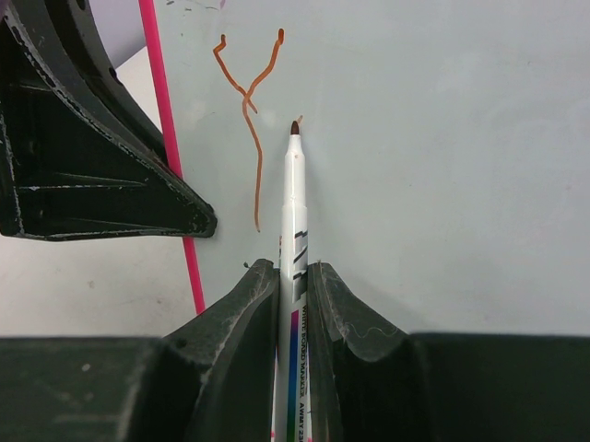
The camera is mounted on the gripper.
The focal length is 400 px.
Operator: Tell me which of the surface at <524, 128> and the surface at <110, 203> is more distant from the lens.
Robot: The farther one is the surface at <110, 203>.
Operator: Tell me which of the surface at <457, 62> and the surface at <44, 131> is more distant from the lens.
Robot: The farther one is the surface at <44, 131>.
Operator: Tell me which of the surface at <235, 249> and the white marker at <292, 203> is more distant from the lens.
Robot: The farther one is the surface at <235, 249>.
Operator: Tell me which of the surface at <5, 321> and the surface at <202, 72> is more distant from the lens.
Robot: The farther one is the surface at <5, 321>.
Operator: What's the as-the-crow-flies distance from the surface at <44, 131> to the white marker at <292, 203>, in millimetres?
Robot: I get 103 mm.
